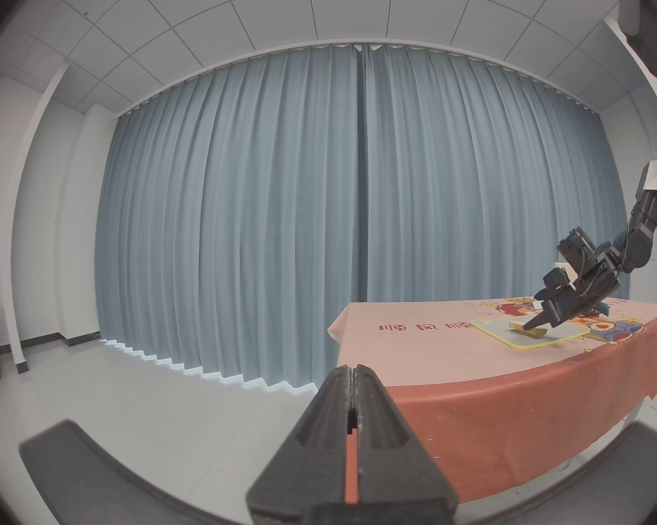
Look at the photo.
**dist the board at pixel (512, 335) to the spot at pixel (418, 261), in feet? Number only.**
3.2

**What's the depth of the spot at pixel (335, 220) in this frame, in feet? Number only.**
4.2

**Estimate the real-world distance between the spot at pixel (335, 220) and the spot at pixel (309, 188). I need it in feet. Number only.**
1.0

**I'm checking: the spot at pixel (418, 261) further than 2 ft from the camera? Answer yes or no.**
Yes.

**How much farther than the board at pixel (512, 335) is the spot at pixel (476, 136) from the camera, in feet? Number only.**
2.8

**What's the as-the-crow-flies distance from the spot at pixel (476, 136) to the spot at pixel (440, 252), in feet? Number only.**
3.2

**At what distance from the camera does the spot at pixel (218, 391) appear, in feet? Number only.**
3.9

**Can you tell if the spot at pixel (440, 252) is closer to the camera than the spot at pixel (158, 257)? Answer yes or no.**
Yes.

